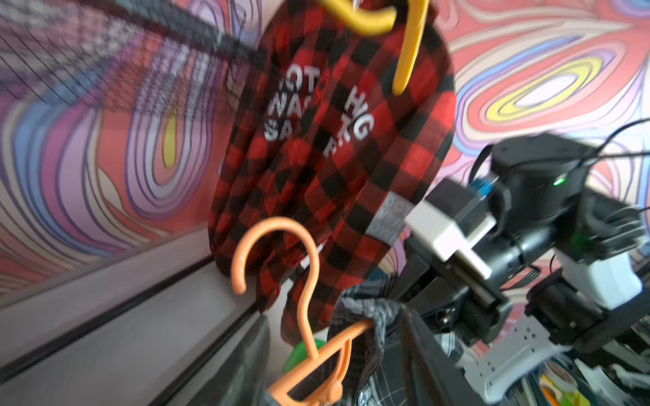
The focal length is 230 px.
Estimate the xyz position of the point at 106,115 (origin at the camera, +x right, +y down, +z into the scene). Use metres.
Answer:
(-0.349, -0.125, 0.360)

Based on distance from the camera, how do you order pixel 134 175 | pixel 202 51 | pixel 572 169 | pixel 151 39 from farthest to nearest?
pixel 134 175
pixel 202 51
pixel 151 39
pixel 572 169

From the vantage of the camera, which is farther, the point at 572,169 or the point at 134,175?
the point at 134,175

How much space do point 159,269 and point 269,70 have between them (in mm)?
460

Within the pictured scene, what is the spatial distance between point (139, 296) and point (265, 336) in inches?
18.71

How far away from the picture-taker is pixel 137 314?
40.7 centimetres

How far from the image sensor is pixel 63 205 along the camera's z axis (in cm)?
37.3

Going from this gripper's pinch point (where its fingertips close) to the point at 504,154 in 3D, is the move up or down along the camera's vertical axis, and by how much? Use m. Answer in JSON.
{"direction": "up", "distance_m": 0.090}

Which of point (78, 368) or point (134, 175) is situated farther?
point (134, 175)

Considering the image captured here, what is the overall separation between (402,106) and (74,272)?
2.124 ft

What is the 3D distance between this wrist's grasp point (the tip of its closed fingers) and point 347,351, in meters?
0.086

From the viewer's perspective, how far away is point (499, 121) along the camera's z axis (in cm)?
62.2

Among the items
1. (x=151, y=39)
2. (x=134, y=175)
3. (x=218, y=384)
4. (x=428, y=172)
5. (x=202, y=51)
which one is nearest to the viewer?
(x=218, y=384)

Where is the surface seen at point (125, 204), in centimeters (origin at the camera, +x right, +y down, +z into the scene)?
(-40.8, 0.9, 46.2)

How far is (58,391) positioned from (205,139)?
17.66 inches

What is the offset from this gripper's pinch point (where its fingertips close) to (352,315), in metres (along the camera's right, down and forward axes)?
(0.021, 0.037, 0.088)

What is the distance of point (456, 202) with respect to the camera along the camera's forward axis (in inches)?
6.38

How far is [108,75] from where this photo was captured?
333 mm

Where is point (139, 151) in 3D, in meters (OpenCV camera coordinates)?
(-0.354, -0.087, 0.430)

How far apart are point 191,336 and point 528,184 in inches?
21.46

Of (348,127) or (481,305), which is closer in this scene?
(481,305)

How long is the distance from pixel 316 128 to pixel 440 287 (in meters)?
0.303

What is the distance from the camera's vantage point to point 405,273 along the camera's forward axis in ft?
0.761

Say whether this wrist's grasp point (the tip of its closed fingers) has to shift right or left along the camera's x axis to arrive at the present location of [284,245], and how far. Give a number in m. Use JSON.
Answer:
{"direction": "left", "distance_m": 0.077}

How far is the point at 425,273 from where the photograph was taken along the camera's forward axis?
0.223m

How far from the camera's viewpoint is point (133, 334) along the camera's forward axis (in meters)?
0.383

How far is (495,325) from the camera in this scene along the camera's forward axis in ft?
0.621
